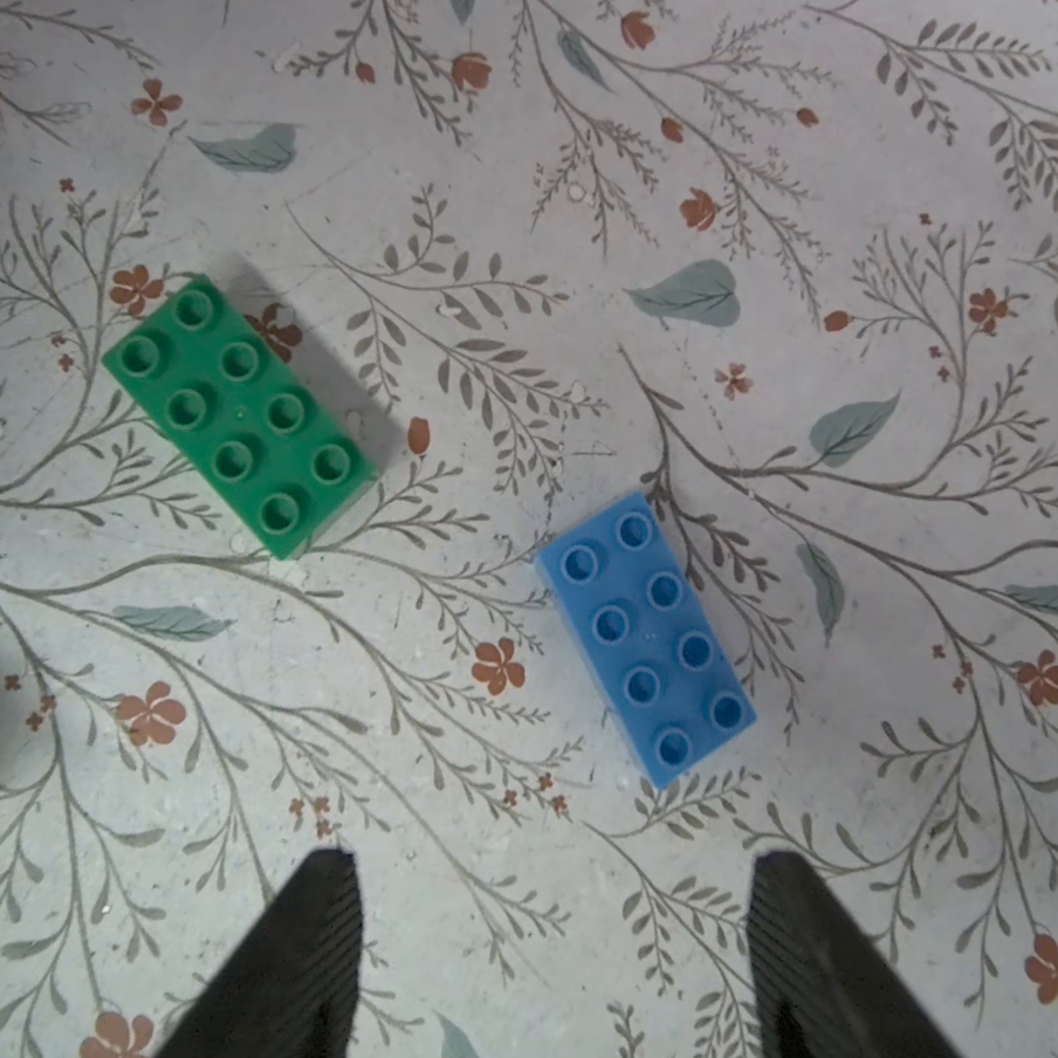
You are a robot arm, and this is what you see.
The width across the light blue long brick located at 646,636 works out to 0.032 metres.
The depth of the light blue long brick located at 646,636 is 0.202 metres.
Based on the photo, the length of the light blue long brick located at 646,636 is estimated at 0.064 metres.
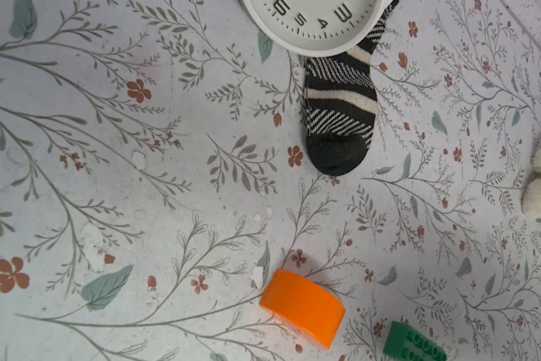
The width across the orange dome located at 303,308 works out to 0.034 metres.
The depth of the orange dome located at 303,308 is 0.233 metres.
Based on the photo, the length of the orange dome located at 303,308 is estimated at 0.060 metres.
